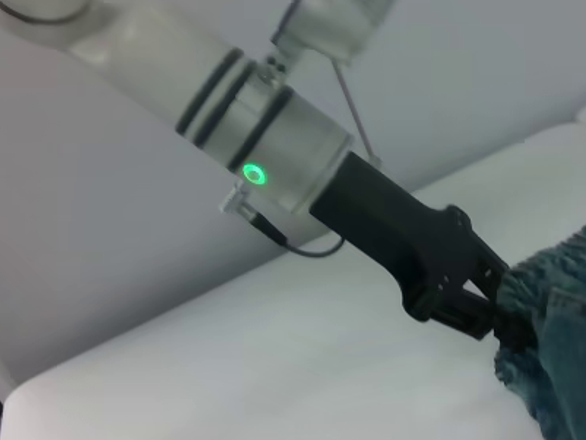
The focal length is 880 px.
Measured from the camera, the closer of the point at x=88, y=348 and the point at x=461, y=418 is the point at x=461, y=418.
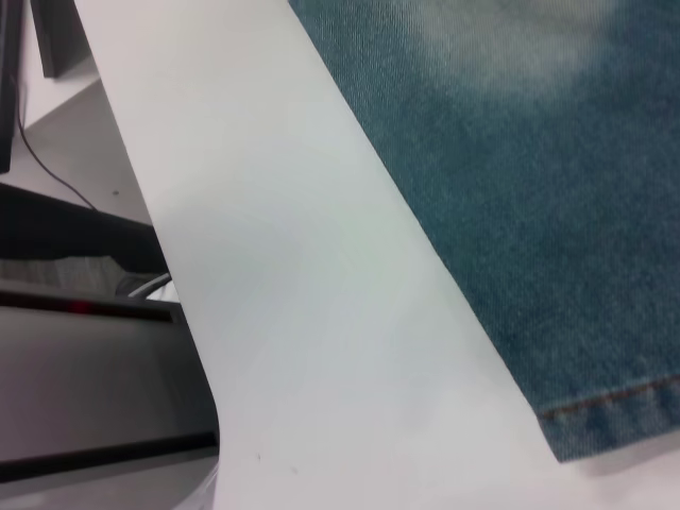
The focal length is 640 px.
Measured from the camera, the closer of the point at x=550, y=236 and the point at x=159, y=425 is the point at x=550, y=236.
